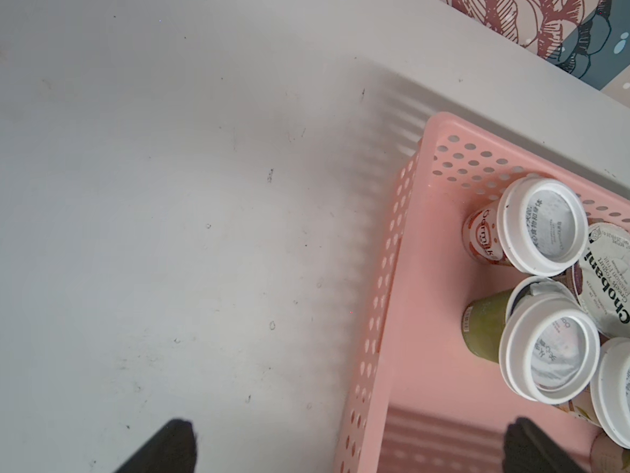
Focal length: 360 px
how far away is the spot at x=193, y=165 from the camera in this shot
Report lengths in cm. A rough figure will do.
29 cm, roughly.
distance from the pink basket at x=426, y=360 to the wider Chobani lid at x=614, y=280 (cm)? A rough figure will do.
Around 17 cm, point to point.
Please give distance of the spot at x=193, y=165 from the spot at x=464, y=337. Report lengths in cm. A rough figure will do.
Looks like 26 cm.
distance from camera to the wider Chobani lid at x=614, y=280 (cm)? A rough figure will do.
28 cm, roughly.
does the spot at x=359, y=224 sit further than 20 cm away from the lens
yep
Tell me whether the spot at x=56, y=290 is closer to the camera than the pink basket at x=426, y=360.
yep
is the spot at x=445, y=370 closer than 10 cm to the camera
nope
